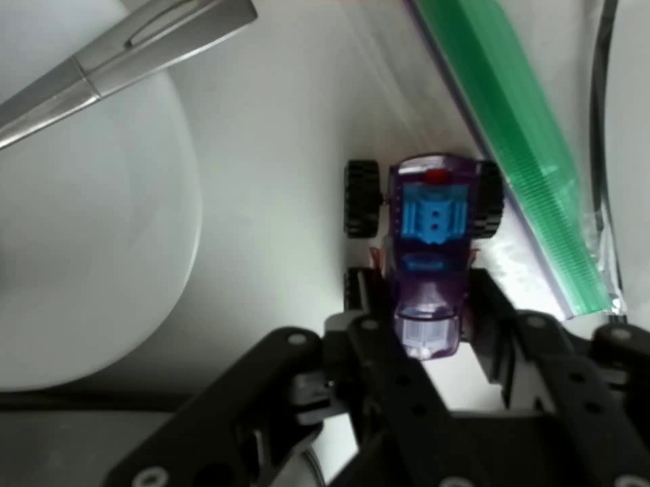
The green zip strip at [527, 169] and the toy car at [435, 220]: which one is nearer to the camera? The toy car, it seems.
Determine the distance from the toy car at [435, 220] to the white plate at [121, 236]. (Unit: inches) It comes to 4.4 inches.
Does point [235, 463] sit beyond the 2.2 inches mark from the camera? Write 1 for yes and 0 for no. 1
Distance of the metal utensil handle at [87, 82] from camera < 3 inches? Write 1 for yes and 0 for no. 0
Measure the metal utensil handle at [87, 82] to point [82, 384], straight line. (Unit: inches) Close to 4.9 inches.
What distance separates the white plate at [121, 236] from the camera in inches? Close to 7.2 inches.
If I'm looking through this camera, how far away is point [483, 83] in inches? Estimated at 6.4 inches.
